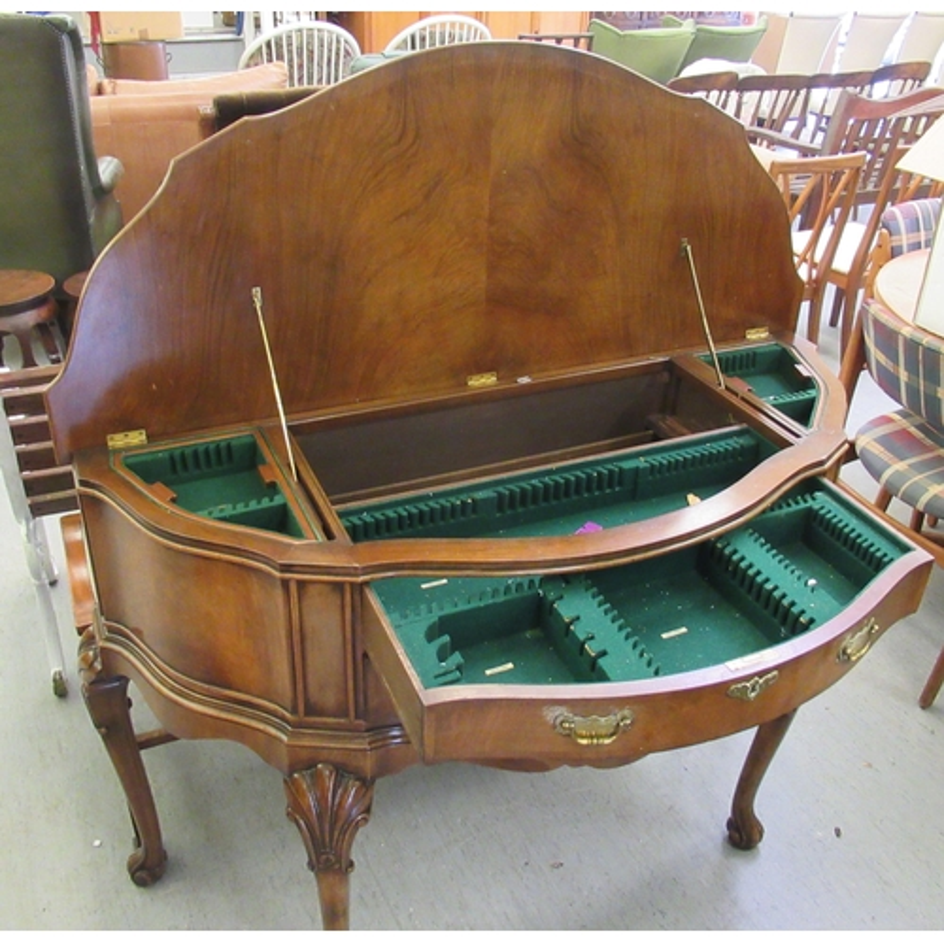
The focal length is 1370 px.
* **camera depth of the interior compartment at pixel (646, 605):** 6.1 ft
* **the hinged lid at pixel (429, 246) depth (from camera):** 6.4 ft
* **the spot at pixel (97, 654) vs the drawer front at pixel (652, 665) nearer:** The drawer front at pixel (652, 665)
* **depth of the spot at pixel (484, 323):** 6.7 ft
* **the spot at pixel (412, 93) depth:** 6.0 ft
* **camera-to-spot at pixel (289, 344) distance:** 6.3 ft
